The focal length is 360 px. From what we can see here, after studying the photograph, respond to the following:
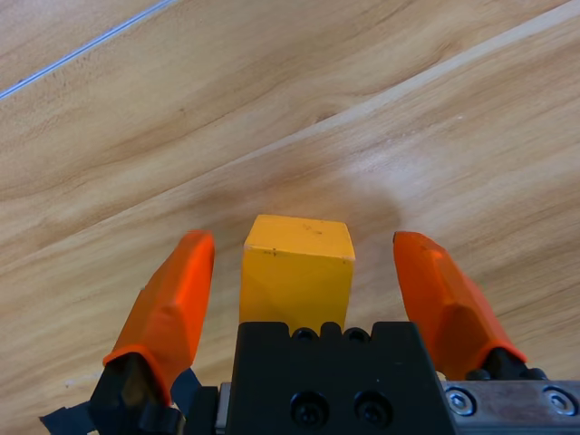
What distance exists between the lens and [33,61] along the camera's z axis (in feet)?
0.487

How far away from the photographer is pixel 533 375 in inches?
3.39

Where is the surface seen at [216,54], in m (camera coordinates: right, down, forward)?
(-0.030, -0.069, 0.144)

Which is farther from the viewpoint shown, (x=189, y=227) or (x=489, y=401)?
(x=189, y=227)

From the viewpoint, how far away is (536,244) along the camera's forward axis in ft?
0.528

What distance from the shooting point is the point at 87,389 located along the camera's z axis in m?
0.200

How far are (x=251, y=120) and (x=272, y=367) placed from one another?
4.23 inches

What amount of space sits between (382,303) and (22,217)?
180 mm

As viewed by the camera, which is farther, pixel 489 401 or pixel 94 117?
pixel 94 117

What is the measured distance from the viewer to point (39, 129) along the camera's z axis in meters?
0.157

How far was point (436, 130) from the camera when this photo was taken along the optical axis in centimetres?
14.8

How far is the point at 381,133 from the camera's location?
0.492 ft

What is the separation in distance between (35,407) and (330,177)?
0.215 meters

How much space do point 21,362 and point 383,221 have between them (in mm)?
211

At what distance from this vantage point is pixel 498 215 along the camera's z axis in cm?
15.8

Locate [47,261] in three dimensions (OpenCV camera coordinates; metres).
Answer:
(-0.122, 0.018, 0.177)

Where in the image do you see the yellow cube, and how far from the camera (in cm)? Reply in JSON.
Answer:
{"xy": [296, 270], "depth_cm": 12.8}

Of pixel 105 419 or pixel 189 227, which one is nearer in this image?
pixel 105 419
